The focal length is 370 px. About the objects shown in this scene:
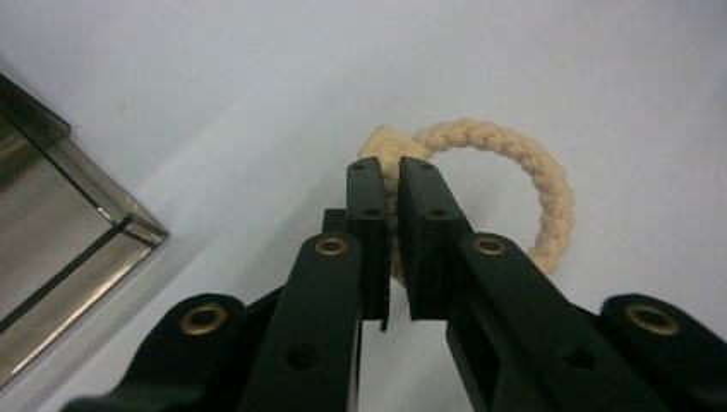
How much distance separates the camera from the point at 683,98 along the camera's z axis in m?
0.185

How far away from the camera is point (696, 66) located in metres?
0.193

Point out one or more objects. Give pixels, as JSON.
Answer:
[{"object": "ring", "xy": [535, 172]}]

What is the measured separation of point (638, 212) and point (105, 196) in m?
0.232

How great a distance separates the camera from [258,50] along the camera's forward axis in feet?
0.620

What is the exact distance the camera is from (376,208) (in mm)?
84

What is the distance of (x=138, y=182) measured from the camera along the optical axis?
0.162 meters

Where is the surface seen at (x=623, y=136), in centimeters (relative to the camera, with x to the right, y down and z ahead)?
(12.4, -3.3, 17.7)

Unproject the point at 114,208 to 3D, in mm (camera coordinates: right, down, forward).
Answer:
(-105, 1, 156)

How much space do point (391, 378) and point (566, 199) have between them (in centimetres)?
8.7

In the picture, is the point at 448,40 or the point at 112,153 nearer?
the point at 112,153

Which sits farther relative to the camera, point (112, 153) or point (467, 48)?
point (467, 48)

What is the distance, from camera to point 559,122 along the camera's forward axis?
179 millimetres

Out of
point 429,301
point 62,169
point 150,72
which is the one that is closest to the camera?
point 429,301

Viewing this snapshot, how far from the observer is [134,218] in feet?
0.415

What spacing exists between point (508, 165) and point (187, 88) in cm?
15.7

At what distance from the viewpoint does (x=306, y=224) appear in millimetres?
158

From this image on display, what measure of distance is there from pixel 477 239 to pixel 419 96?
0.394 ft
